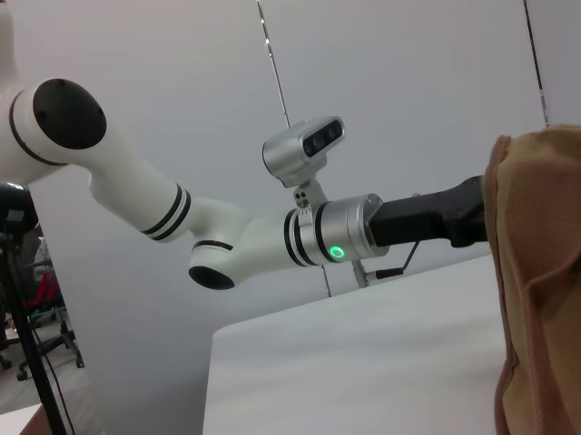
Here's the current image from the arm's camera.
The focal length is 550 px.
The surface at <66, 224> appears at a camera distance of 820 mm.
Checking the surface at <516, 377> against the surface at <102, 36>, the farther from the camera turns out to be the surface at <102, 36>.
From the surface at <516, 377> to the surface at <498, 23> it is 710 mm.
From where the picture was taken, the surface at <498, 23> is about 889 mm away.
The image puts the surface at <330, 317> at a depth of 769 mm.
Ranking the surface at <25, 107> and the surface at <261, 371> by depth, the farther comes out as the surface at <261, 371>.
